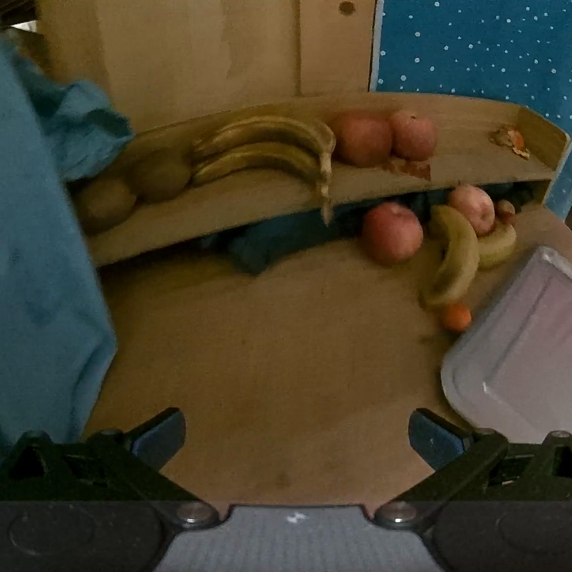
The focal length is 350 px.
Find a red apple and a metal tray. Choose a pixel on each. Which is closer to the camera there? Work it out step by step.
Red apple: at (392, 230), depth ≈ 33.7 cm
Metal tray: at (546, 360), depth ≈ 29.7 cm
Comparison: 29.7 < 33.7
Closer to the camera: metal tray
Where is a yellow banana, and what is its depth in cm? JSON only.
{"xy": [457, 270], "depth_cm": 31.5}
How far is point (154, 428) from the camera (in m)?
0.106
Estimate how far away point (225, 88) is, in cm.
31.4
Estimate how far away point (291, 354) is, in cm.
30.8
